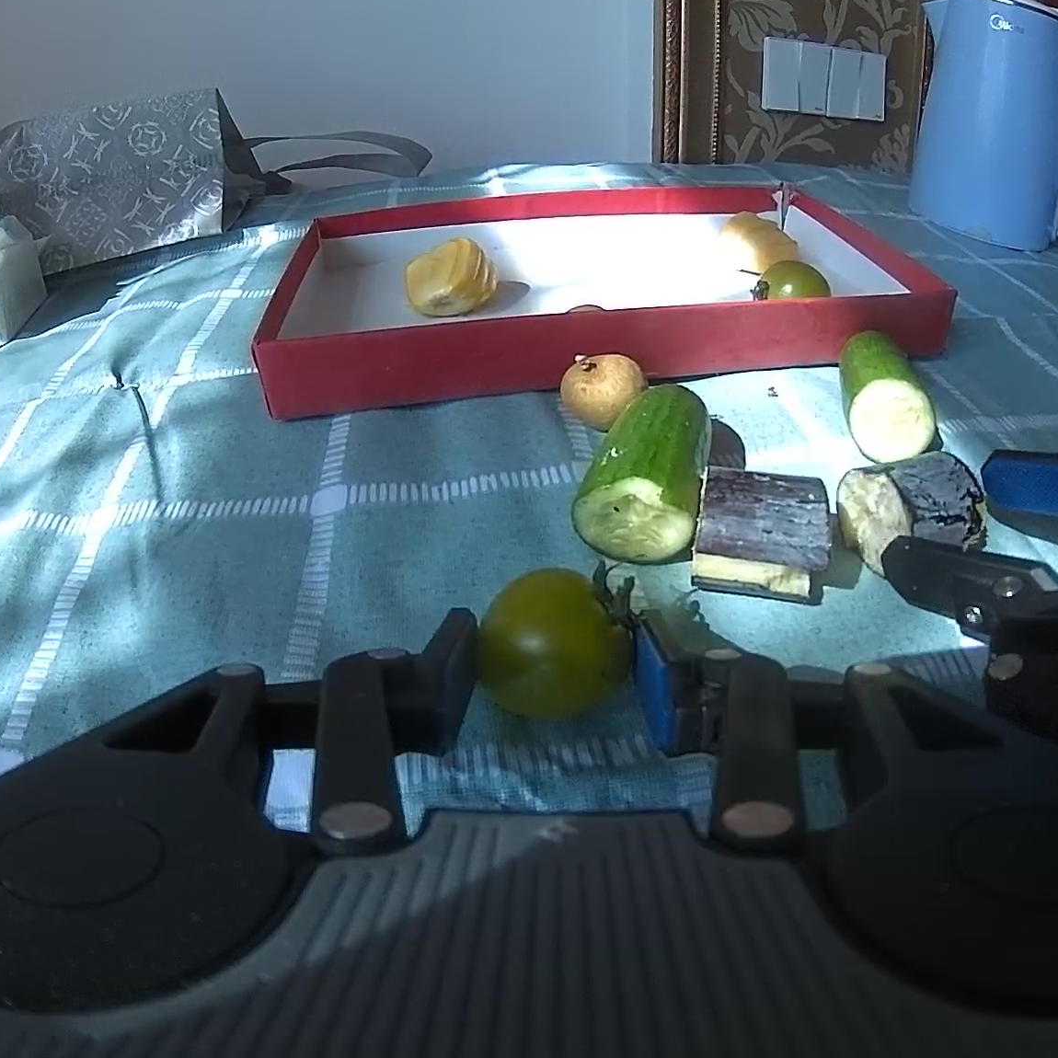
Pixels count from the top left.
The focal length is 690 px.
Q1. Which way should I push the blue kettle to get it farther from the green tomato located at x=551, y=647: left or right, from the camera's view?
A: left
B: right
A1. B: right

Q2. Seen by the camera, which item is not farther right, the blue kettle or the green tomato located at x=551, y=647?
A: the blue kettle
B: the green tomato
A2. B: the green tomato

Q3. If this picture were projected onto a translucent screen, which side would the patterned bag located at x=107, y=182 be on for someone watching from behind it: right or left?
A: right
B: left
A3. A: right

